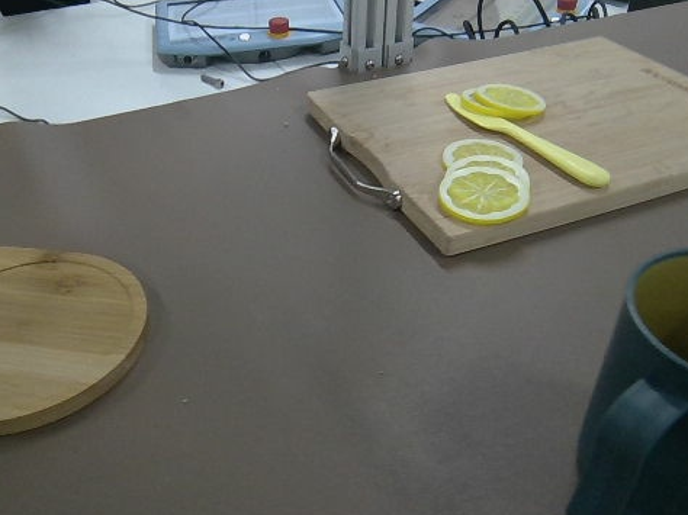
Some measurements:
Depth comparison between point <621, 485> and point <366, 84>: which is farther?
point <366, 84>
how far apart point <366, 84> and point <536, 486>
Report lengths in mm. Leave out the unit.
406
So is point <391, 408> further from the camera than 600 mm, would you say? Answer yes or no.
No
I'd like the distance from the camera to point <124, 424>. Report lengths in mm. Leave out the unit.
329
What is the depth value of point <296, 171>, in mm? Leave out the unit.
526
